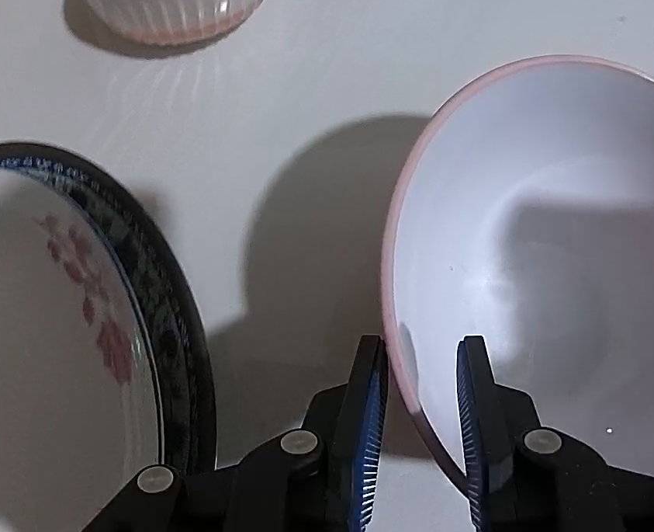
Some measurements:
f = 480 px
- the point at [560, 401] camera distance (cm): 16.3
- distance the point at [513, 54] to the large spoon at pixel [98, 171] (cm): Not in view
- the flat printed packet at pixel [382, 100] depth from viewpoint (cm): Flat printed packet not visible
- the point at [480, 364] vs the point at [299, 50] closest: point at [480, 364]
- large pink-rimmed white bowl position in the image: [593, 260]
